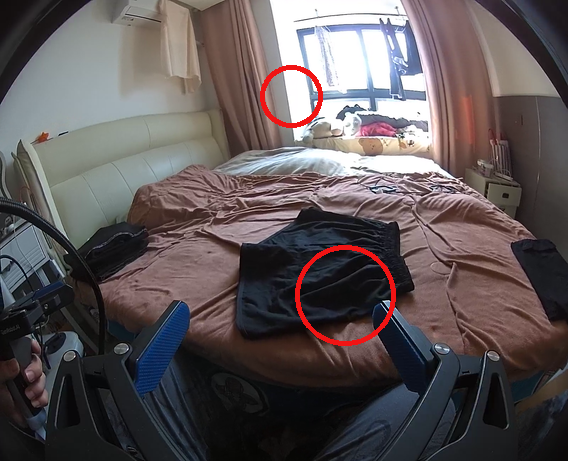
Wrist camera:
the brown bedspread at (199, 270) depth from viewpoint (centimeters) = 54.8
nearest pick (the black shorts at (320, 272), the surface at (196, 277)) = black shorts at (320, 272)
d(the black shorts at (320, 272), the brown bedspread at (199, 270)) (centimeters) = 31.3
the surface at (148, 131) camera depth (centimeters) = 112.5
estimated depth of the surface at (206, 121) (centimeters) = 169.9
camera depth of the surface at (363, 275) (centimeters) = 38.9
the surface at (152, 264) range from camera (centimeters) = 60.7
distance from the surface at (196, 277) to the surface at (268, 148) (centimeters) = 156.5
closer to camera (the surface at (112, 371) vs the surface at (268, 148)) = surface at (112, 371)
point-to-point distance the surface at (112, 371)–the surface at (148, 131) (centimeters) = 154.9
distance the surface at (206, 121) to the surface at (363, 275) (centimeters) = 192.1
